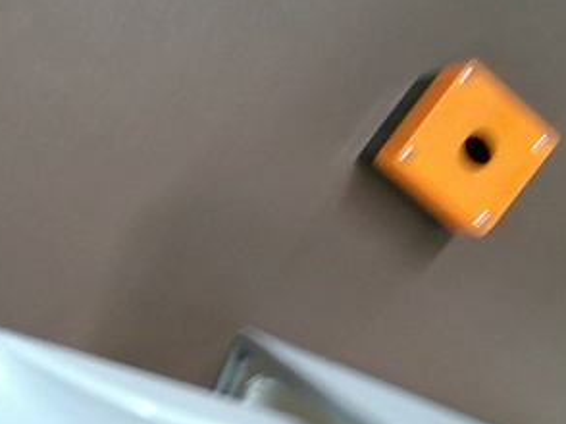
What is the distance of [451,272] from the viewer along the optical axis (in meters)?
0.548

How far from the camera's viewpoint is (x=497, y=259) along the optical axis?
55.7cm

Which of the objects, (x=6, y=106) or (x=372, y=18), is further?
(x=372, y=18)

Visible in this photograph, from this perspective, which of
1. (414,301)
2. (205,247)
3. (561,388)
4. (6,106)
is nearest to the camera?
(6,106)

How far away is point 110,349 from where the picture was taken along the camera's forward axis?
0.484 meters

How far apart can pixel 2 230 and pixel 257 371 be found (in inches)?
7.28

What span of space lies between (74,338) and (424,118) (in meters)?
0.259

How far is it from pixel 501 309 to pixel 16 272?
34.3cm

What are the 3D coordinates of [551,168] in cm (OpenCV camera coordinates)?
(18.5, -2.8, 56.4)

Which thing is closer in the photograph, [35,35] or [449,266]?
[35,35]

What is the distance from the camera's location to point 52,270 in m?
0.470

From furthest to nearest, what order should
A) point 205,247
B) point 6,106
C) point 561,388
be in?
point 561,388 → point 205,247 → point 6,106

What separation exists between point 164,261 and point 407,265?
0.170 metres

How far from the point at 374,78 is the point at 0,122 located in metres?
0.246

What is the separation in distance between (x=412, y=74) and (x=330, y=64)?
0.058 meters

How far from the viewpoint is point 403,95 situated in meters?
0.529

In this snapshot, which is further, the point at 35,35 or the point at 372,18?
the point at 372,18

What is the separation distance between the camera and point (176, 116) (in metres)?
0.487

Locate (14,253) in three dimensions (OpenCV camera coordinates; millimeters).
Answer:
(-173, 26, 463)

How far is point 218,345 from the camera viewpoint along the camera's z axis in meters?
0.504

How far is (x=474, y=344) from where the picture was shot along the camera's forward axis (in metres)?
0.557

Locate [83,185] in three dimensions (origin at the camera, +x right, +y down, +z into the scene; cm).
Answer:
(-12.9, -1.7, 47.3)

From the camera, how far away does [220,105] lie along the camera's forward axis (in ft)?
1.623
